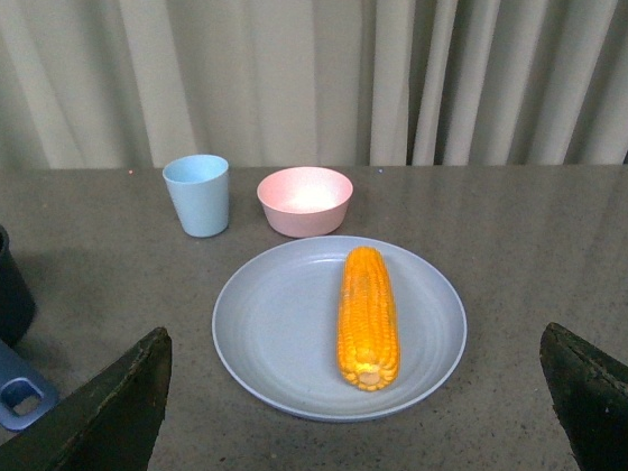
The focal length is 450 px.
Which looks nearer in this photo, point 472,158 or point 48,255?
point 48,255

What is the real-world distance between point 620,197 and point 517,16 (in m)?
0.292

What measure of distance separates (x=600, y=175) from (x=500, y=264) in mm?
324

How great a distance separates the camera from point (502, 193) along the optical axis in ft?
2.092

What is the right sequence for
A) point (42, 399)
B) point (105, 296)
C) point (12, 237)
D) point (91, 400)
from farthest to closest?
point (12, 237) > point (105, 296) > point (42, 399) > point (91, 400)

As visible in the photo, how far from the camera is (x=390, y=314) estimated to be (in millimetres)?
375

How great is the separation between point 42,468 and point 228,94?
678mm

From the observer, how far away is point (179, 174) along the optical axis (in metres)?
0.546

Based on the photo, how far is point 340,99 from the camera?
2.206ft

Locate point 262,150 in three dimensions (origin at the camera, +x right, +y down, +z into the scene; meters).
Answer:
(-0.082, -0.137, 0.723)

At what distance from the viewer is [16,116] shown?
704 mm

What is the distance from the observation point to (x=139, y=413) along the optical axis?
83 millimetres

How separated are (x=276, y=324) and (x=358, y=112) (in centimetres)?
40.8

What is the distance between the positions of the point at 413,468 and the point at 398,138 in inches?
19.53

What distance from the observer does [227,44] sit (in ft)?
2.109

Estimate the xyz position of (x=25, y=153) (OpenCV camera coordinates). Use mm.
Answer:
(-482, -138, 744)

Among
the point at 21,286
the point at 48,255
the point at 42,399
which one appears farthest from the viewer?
the point at 48,255

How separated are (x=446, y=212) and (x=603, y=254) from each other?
18.7cm

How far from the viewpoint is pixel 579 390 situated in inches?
3.36

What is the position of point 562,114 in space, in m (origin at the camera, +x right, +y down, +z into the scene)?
(0.376, -0.182, 0.668)

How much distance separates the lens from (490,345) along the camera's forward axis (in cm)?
39.7

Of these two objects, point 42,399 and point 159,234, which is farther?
point 159,234

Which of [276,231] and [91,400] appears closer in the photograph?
[91,400]
